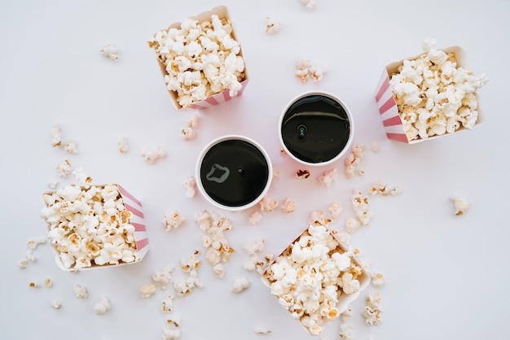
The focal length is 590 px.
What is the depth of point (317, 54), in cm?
76.1
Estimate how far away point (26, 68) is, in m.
0.773
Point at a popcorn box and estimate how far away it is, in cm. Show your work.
Position in the image: (392, 106)
Endpoints: (381, 118), (467, 64)
Span in the image = sqrt((467 - 381)^2 + (118 - 64)^2) = 102 px
Physical span: about 12.0 cm
Depth = focal length * physical span / span in the image = 590 * 12.0 / 102 = 69.4 cm
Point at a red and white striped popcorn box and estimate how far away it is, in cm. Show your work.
Position in the image: (343, 296)
Endpoints: (274, 258), (362, 290)
Span in the image = sqrt((362 - 274)^2 + (290 - 258)^2) = 94 px
Physical span: about 10.4 cm
Depth = focal length * physical span / span in the image = 590 * 10.4 / 94 = 65.3 cm
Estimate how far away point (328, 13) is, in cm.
76.0
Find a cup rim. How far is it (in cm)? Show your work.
Position in the image: (228, 138)
Endpoints: (196, 162), (271, 180)
Span in the image = sqrt((271 - 196)^2 + (180 - 162)^2) = 77 px
Physical span: about 9.0 cm
Depth = focal length * physical span / span in the image = 590 * 9.0 / 77 = 69.0 cm
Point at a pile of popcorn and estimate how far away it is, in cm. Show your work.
Position in the image: (314, 277)
Endpoints: (305, 327), (323, 226)
Span in the image = sqrt((323 - 305)^2 + (327 - 226)^2) = 103 px
Physical span: about 11.3 cm
Depth = focal length * physical span / span in the image = 590 * 11.3 / 103 = 64.7 cm
